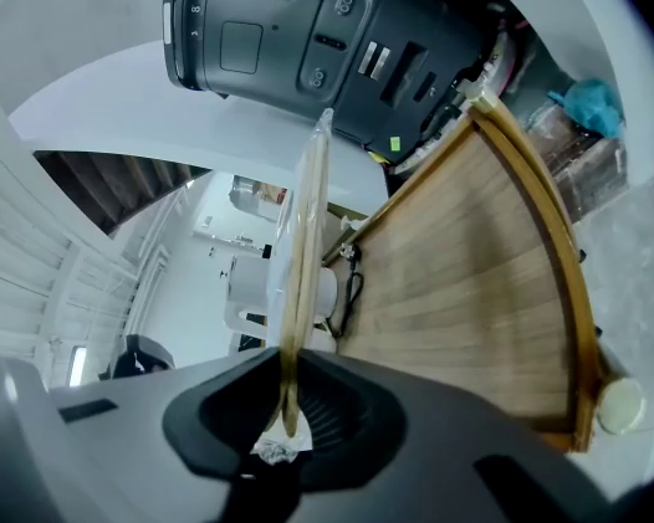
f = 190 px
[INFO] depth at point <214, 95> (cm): 66.3
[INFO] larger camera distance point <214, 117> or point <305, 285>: point <214, 117>
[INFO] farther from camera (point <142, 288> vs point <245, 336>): point <142, 288>
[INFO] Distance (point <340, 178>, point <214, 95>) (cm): 81.0
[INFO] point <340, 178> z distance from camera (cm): 71.8
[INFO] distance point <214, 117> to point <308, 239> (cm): 91.0
